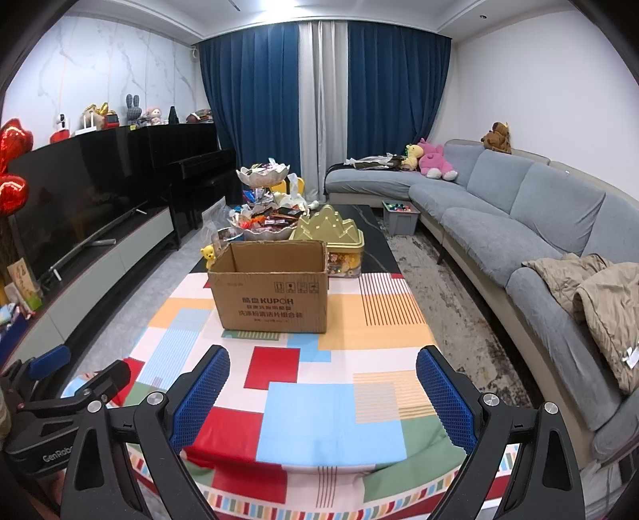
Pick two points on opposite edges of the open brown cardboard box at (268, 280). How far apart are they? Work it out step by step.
Physical span ≈ 20.5 cm
Edges: (268, 241), (268, 331)
Span in pixels = 331 − 241 = 90 px
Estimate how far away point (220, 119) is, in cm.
235.1
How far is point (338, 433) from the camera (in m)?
0.324
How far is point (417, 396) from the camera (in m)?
0.372
